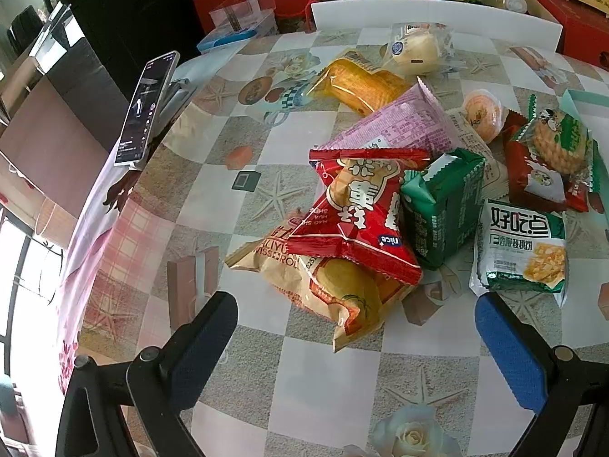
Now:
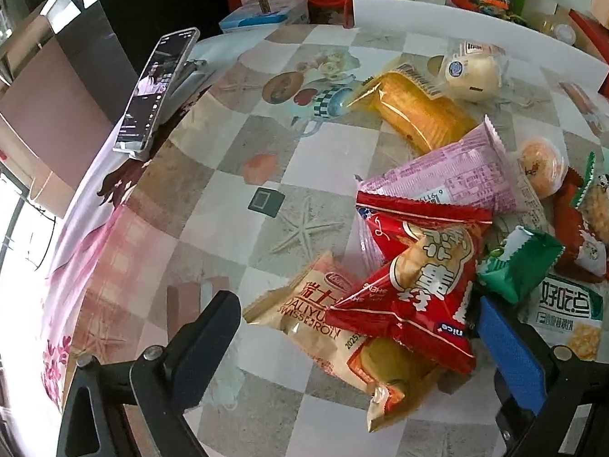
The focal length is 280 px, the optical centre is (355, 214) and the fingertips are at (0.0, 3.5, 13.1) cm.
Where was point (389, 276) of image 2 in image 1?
[326, 198]
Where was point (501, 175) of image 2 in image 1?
[431, 119]
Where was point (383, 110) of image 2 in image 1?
[336, 92]
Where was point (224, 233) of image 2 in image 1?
[213, 212]
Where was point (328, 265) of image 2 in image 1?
[293, 214]
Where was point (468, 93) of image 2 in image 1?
[412, 67]
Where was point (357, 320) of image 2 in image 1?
[311, 245]
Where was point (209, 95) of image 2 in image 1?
[193, 105]
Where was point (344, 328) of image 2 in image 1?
[302, 253]
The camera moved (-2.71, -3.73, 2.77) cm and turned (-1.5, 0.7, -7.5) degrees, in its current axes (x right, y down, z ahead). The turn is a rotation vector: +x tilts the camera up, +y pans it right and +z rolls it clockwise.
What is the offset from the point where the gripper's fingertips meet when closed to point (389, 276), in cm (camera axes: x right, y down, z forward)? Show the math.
Match in image 1: (326, 198)
Lens distortion: small
With the camera's turn undone = (326, 198) rotated by (1.5, -0.7, 7.5) degrees = (325, 187)
Disparity in y = 187 − 276 = -89 px
Pixels from centre = 187 − 214 = -27 px
Depth = (focal length × move down − pixels from centre × move ahead) / disparity = (280 × (-3.73) − (-27) × 2.77) / (-89) = (-1044.4 − (-74.79)) / (-89) = -969.61 / (-89) = 10.9 cm
Right of the camera = (x − centre x) × depth / focal length = (389 − 355) × 10.9 / 280 = 1.3 cm
Down from the camera = (y − centre y) × depth / focal length = (276 − 214) × 10.9 / 280 = 2.4 cm
From the fingertips = (right, down, depth) − fingertips = (1.3, 2.4, 10.9) − (0.0, 3.5, 13.1) = (1.3, -1.1, -2.2) cm
Between the fingers? maybe
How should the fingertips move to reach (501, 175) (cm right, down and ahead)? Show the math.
Match in image 1: (431, 119)
Lens distortion: too large to triangulate
Depth by eye ≈ 14.4 cm
Right of the camera ≈ 8.4 cm
Down from the camera ≈ -2.2 cm
From the fingertips = (right, down, depth) − fingertips = (8.4, -2.2, 14.4) − (0.0, 3.5, 13.1) = (8.4, -5.7, 1.3) cm
Between the fingers? no
